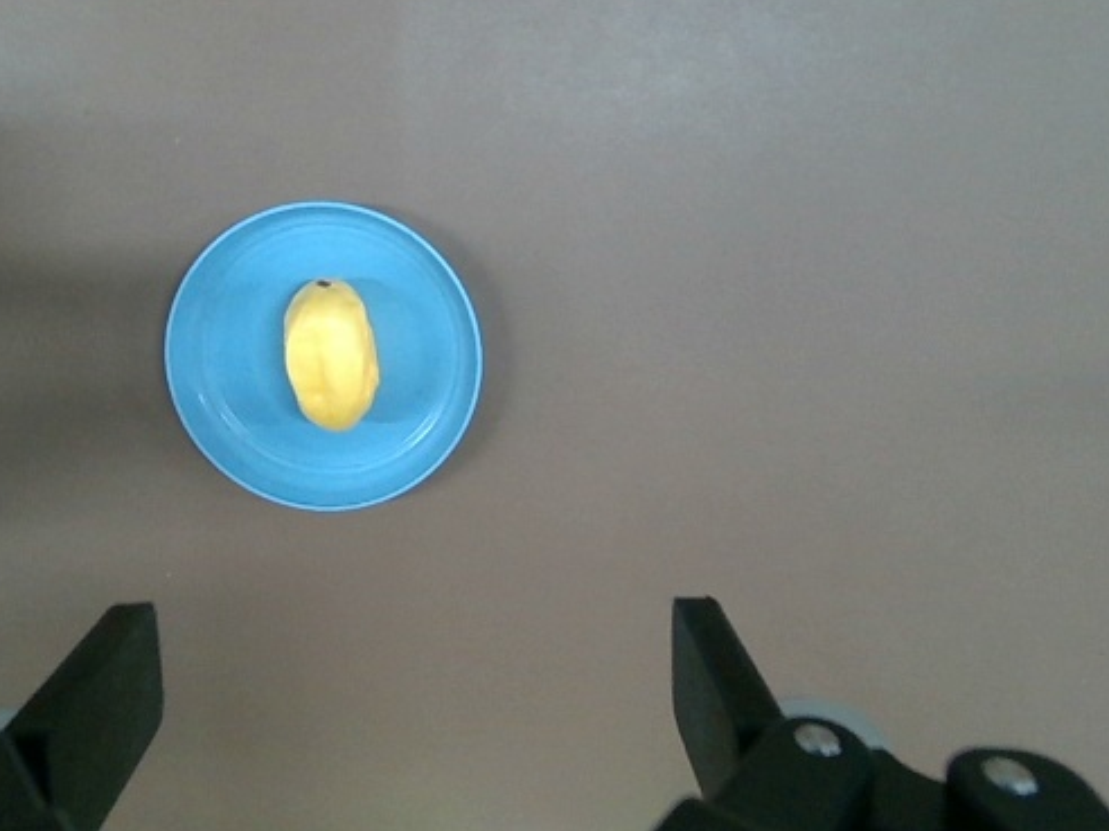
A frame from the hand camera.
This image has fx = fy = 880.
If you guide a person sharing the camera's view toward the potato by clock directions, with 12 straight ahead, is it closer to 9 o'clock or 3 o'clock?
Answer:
9 o'clock
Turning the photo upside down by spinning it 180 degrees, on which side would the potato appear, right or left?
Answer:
right
